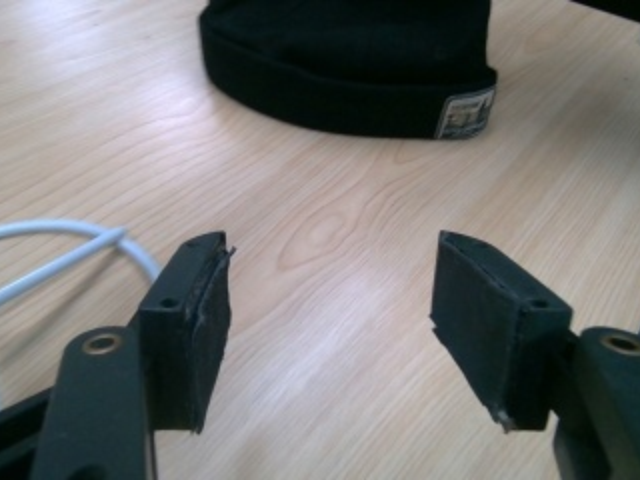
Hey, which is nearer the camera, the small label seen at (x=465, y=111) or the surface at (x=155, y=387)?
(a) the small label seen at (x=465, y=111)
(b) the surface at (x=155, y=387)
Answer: (b) the surface at (x=155, y=387)
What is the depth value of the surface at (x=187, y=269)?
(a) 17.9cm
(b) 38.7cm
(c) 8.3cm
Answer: (c) 8.3cm
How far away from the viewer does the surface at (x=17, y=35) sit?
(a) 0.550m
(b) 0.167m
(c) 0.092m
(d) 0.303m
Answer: (d) 0.303m
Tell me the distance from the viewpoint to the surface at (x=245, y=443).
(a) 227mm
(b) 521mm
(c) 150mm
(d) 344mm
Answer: (c) 150mm
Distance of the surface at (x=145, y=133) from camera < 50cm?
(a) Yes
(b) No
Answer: (a) Yes
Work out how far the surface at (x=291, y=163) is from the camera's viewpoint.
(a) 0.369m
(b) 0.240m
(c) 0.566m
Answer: (b) 0.240m
